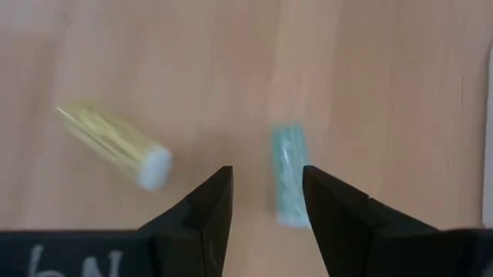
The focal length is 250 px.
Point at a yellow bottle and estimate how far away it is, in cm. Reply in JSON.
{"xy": [137, 155], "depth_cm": 15.8}
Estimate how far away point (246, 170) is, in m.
0.171
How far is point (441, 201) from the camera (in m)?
0.194
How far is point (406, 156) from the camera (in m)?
0.193
